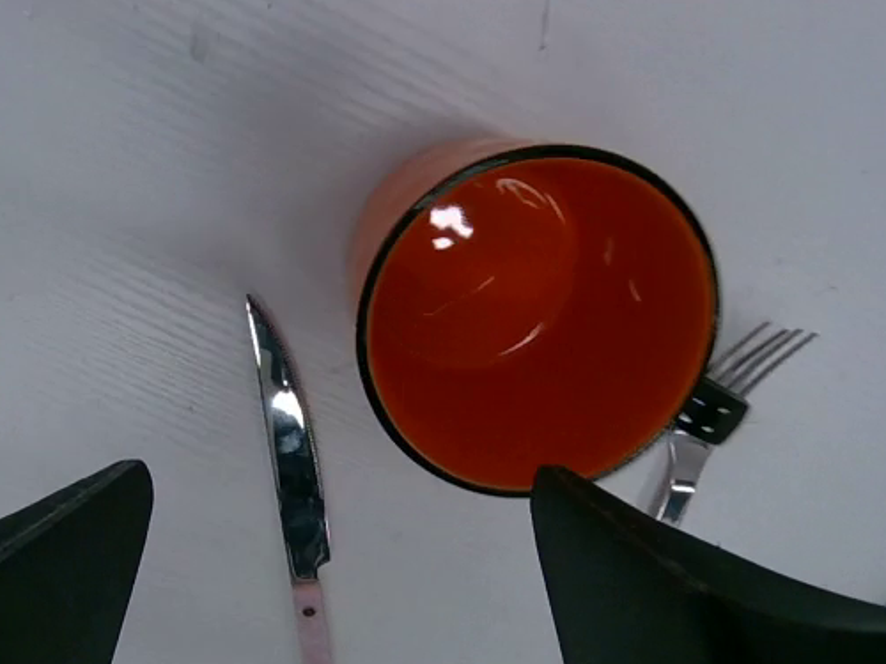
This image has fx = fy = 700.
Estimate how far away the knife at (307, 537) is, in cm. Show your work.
Actual size ≈ 1.7 cm
Edge pixels: (285, 541), (328, 534)
Apparent size = √((328 - 285)² + (541 - 534)²) = 44 px
Distance = focal length × actual size / apparent size = 700 × 1.7 / 44 = 27.0 cm
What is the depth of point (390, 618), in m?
0.294
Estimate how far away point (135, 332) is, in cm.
23.7
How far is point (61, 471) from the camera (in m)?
0.254
